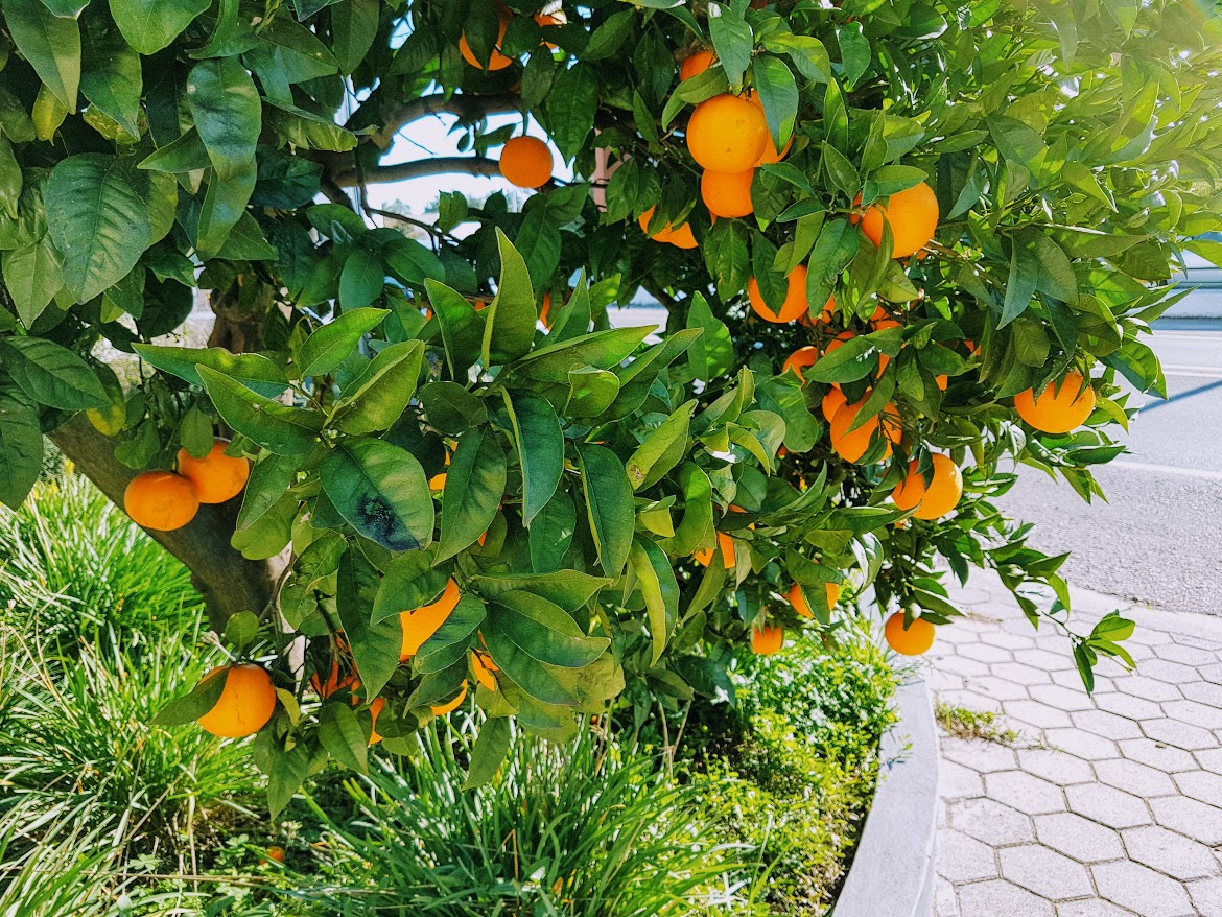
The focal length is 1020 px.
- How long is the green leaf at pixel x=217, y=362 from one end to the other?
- 102 mm.
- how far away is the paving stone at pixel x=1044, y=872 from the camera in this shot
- Somewhere near 2008 mm.
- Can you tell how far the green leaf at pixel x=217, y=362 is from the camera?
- That's 656 mm.
